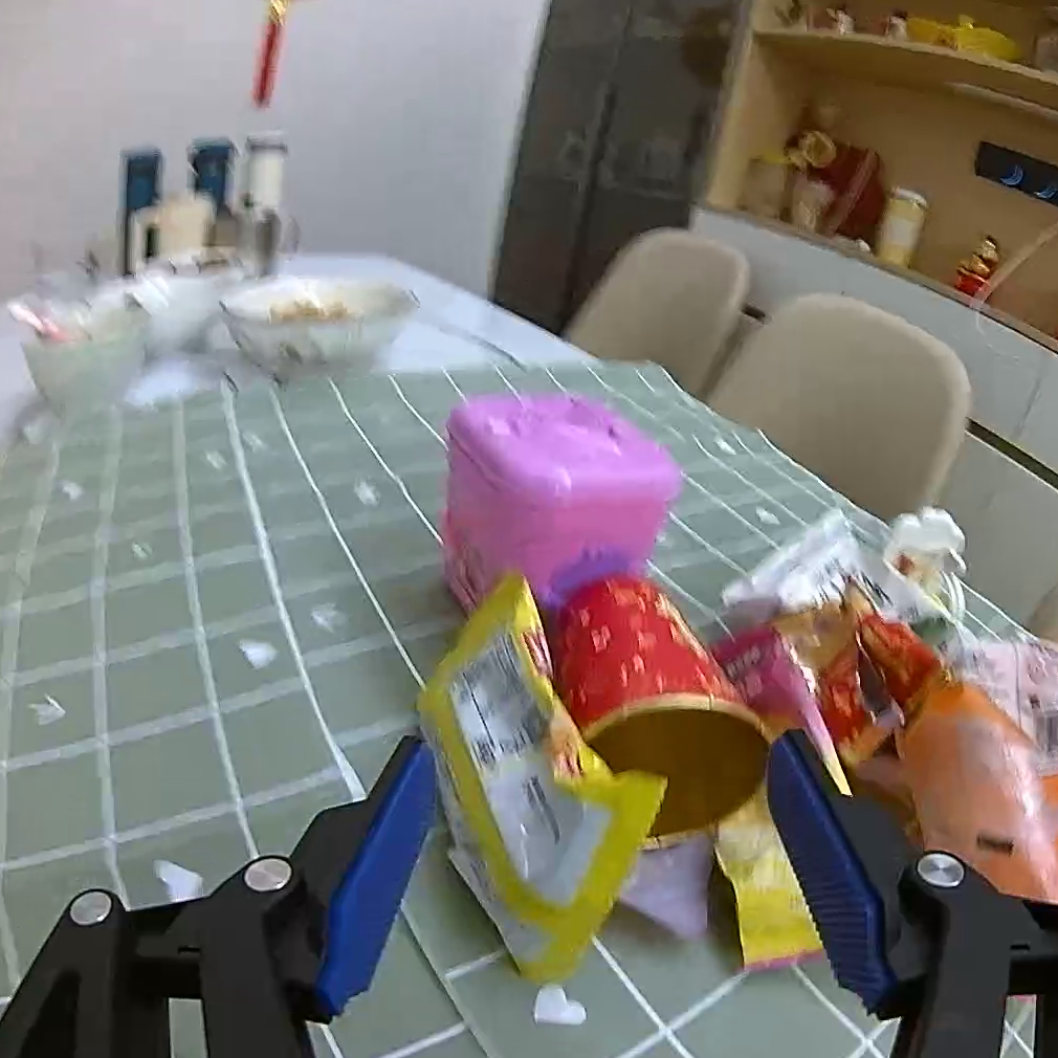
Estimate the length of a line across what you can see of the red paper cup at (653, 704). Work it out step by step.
Real size ~ 9.9 cm
Edge pixels: (576, 593), (730, 814)
Size in pixels = sqrt((730 - 576)**2 + (814 - 593)**2) = 269 px
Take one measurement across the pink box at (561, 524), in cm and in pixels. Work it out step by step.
Real size ~ 8.6 cm
Edge pixels: (560, 395), (563, 598)
Size in pixels = sqrt((563 - 560)**2 + (598 - 395)**2) = 203 px
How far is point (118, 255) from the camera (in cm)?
67.0
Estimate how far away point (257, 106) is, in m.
1.192
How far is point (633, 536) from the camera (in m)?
0.255
